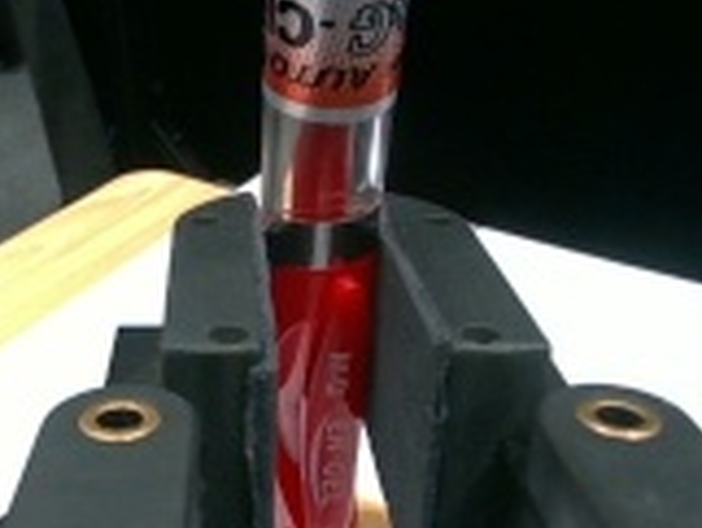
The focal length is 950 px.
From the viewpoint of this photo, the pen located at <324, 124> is 79 millimetres away.
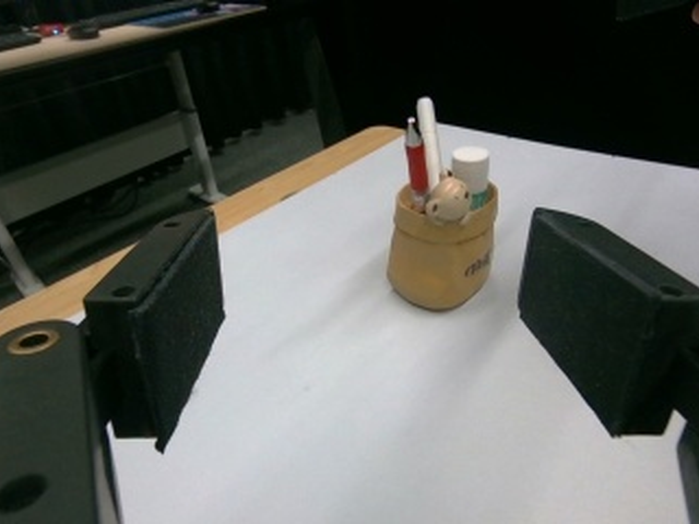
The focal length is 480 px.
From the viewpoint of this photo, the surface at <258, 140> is 2586 millimetres away.
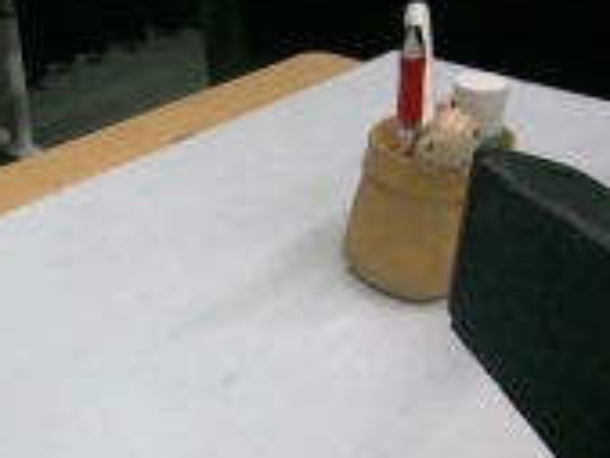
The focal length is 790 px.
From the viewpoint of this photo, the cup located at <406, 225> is 410 millimetres away.
